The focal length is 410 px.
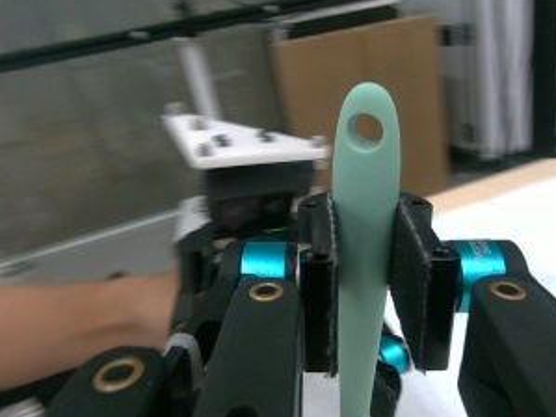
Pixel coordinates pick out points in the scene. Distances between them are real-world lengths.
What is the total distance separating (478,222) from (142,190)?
2.263 m

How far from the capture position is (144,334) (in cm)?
31.4

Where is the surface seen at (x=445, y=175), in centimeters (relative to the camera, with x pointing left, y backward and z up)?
(-87.0, -202.0, 16.9)

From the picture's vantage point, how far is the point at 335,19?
1.693 meters

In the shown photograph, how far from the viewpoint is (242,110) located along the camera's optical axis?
2.374 metres

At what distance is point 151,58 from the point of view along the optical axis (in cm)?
228.0

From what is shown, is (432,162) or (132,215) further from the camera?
(132,215)

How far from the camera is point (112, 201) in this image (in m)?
2.494

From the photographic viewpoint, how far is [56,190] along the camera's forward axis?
2.404m

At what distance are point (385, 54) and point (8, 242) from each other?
228.9 cm

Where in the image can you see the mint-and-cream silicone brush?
[363,231]

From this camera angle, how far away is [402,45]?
1.716 metres

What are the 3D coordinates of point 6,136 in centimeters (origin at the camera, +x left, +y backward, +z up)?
(140.5, -225.5, 37.3)

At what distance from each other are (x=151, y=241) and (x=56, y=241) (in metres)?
0.611

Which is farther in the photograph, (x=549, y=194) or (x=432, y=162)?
(x=432, y=162)

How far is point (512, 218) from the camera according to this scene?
0.513m

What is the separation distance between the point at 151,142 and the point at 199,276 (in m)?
2.366

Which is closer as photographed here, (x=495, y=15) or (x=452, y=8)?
(x=495, y=15)
